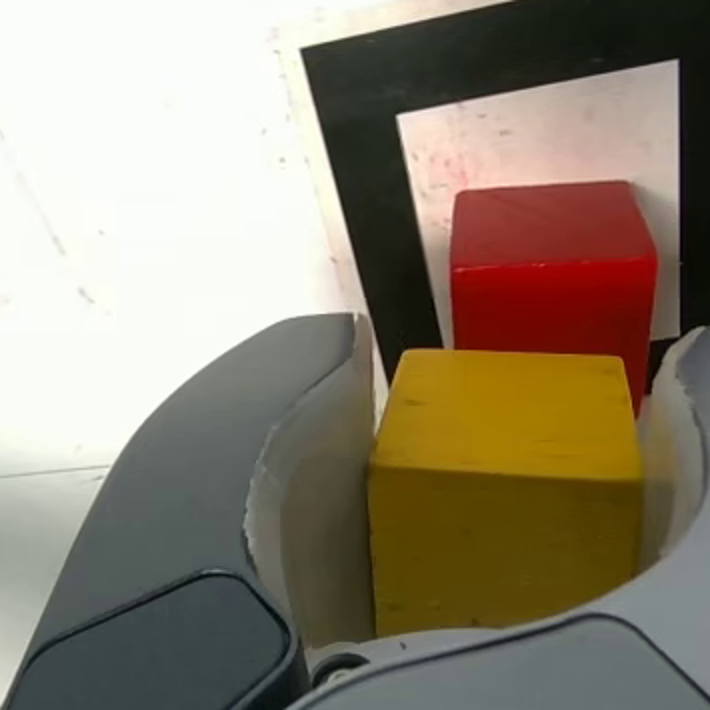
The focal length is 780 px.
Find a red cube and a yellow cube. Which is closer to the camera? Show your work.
Red cube: at (553, 271), depth ≈ 15.4 cm
Yellow cube: at (503, 485), depth ≈ 11.1 cm
Depths: 11.1 < 15.4
Closer: yellow cube
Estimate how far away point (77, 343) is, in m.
0.226
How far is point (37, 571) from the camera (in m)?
0.290
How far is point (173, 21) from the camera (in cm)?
17.1
